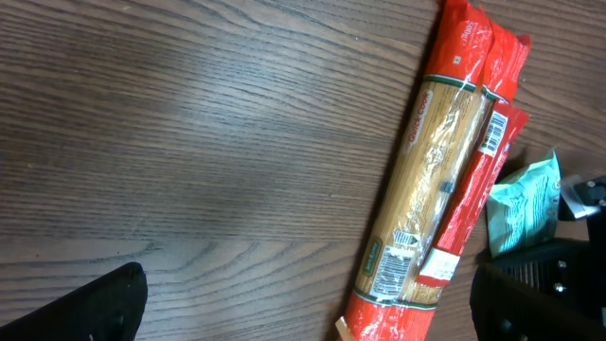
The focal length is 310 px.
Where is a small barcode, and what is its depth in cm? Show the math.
Pixel: (495, 132)
Endpoints: (486, 154), (501, 115)
Size in the image = √((501 − 486)² + (154 − 115)²) = 42 px
Physical size ≈ 3.2 cm
Depth = focal length × physical size / size in the image = 310 × 3.2 / 42 = 23.6 cm
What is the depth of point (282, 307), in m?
0.25
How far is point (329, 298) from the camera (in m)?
0.27
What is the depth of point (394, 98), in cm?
24.4
